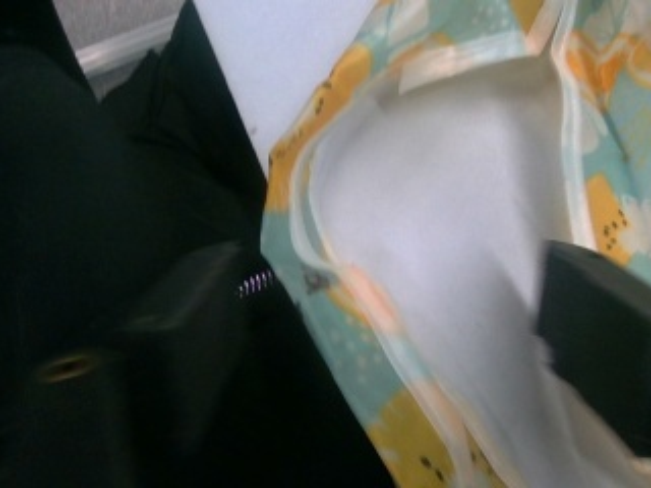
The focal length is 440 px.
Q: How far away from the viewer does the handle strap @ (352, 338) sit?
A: It's about 8.6 cm away.
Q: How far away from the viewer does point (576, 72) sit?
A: It's about 12.0 cm away.
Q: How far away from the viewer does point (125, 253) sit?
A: It's about 16.0 cm away.
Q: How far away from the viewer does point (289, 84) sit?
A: It's about 15.5 cm away.
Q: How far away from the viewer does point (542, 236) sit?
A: It's about 11.8 cm away.
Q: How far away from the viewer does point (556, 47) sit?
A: It's about 12.2 cm away.
